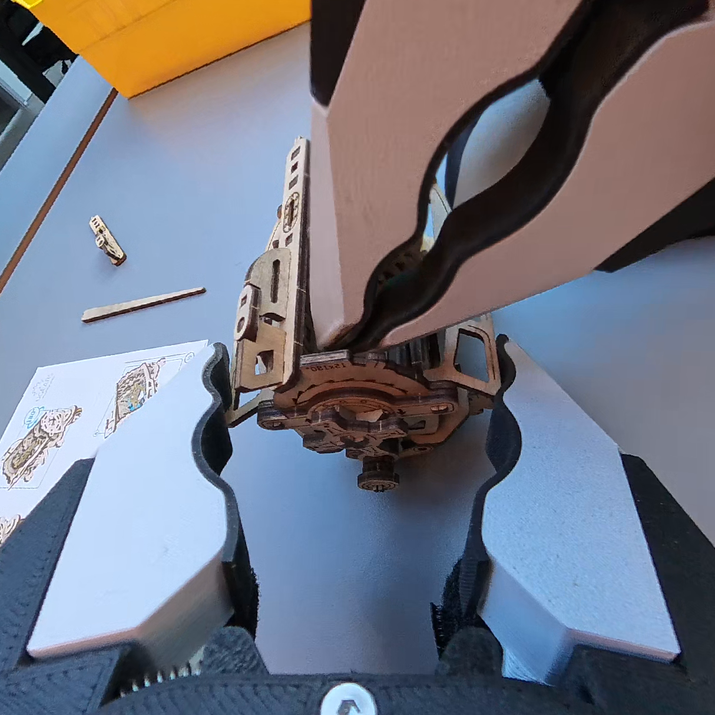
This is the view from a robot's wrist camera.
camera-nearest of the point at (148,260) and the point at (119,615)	point at (119,615)
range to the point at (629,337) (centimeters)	15
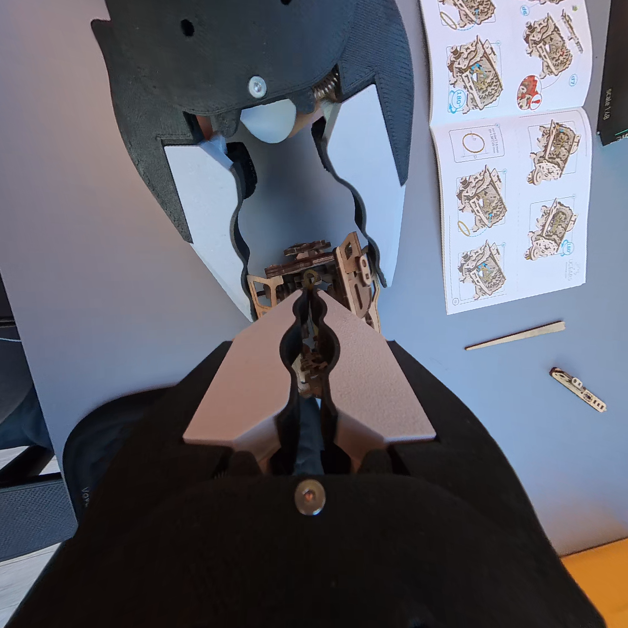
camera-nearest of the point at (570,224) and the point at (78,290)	point at (78,290)
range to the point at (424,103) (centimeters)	20
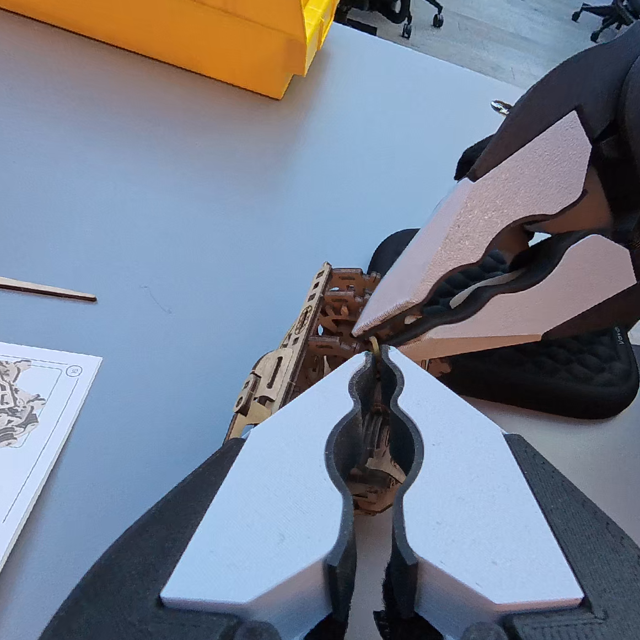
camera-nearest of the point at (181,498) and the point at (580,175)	point at (181,498)
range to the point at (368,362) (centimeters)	12
